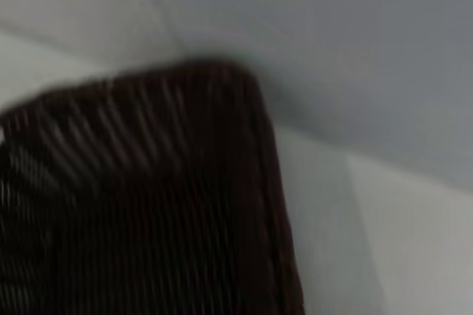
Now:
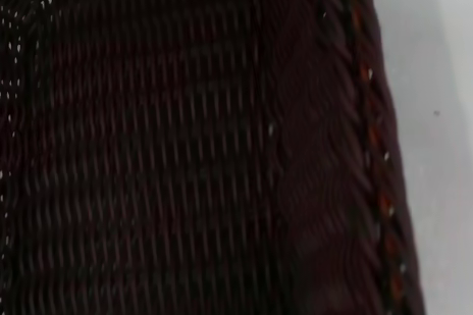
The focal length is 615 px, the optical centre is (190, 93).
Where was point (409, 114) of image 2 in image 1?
[343, 280]
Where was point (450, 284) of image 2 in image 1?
out of view
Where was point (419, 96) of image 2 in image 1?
[350, 265]
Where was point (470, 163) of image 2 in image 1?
out of view
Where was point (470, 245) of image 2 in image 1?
out of view
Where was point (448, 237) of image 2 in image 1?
out of view
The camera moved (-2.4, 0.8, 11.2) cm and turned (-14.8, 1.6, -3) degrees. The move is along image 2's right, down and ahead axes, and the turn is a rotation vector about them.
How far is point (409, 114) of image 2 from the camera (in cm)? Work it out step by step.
Match in image 1: (343, 280)
Lens distortion: small
With the camera's turn undone = (343, 280) rotated by (14.8, -1.6, 3) degrees = (313, 122)
Disparity in x = 313 - 409 = -96 px
Pixels from centre = 313 - 190 = 123 px
Depth = (focal length × move right - pixels from centre × move ahead) / disparity = (615 × (-2.4) - 123 × 11.2) / (-96) = (-1476 - 1377.6) / (-96) = -2853.6 / (-96) = 29.7 cm
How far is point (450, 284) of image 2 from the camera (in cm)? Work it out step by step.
Match in image 1: out of view, so can't triangulate
Depth by eye ≈ 26.5 cm
